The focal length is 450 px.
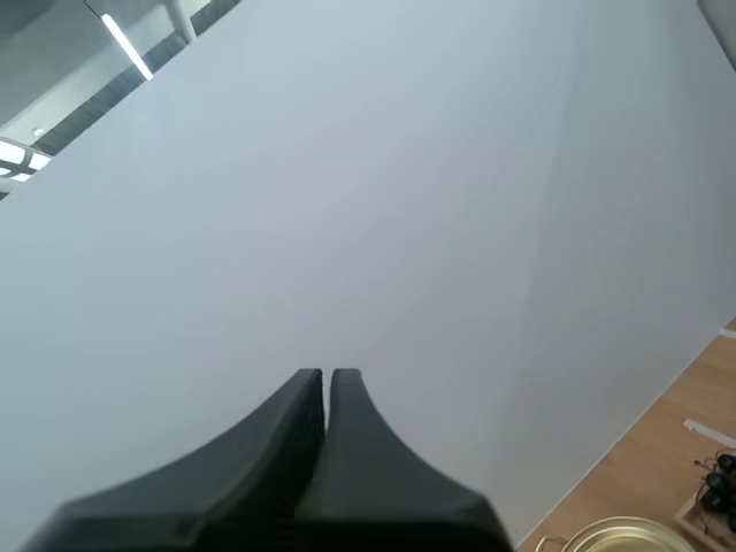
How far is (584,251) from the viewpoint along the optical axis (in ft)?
2.047

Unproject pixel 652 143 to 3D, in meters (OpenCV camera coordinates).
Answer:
(0.392, -0.187, 0.628)

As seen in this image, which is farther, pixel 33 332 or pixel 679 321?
pixel 679 321

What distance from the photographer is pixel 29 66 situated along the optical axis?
185.9 cm

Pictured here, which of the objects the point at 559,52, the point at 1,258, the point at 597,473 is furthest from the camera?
the point at 597,473

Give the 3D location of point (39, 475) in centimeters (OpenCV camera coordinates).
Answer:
(-37.9, 22.6, 49.9)

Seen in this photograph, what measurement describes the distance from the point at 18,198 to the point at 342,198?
1.120 feet

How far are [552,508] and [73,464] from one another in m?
0.651

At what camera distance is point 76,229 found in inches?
18.69

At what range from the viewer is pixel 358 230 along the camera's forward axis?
540 millimetres

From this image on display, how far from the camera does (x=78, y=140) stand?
0.468 meters

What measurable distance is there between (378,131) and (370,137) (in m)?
0.012

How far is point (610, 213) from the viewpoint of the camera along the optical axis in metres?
0.626

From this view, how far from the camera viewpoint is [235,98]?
1.613 feet

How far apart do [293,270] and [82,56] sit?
6.866ft

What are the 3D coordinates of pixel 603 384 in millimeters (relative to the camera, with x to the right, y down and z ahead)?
(340, 164, 665)

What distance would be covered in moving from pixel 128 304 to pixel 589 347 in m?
0.611

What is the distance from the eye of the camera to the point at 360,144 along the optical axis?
0.527 m

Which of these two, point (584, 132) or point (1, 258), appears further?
point (584, 132)

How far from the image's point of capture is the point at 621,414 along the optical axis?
68.1 centimetres

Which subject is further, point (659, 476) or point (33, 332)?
point (659, 476)

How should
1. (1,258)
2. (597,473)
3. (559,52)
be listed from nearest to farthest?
(1,258) < (559,52) < (597,473)

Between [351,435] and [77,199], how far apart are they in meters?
0.516
